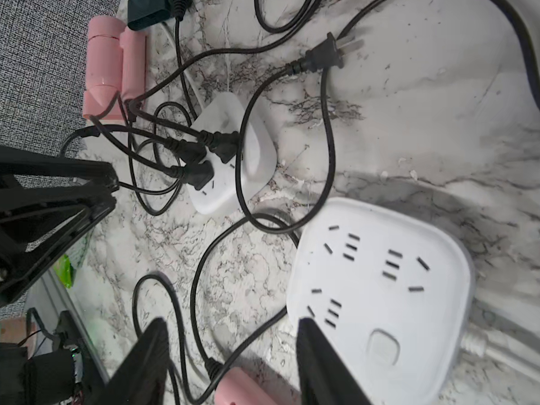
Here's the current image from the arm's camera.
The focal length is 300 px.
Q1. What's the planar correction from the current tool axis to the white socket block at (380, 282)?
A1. 8.8 cm right, 5.1 cm down

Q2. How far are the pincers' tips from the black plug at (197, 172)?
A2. 20.0 cm

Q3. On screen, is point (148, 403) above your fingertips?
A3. no

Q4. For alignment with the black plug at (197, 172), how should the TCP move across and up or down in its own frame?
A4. 3.6 cm left, 4.3 cm down

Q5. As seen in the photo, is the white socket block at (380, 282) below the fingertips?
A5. no

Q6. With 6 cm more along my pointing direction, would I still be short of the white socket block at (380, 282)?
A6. yes

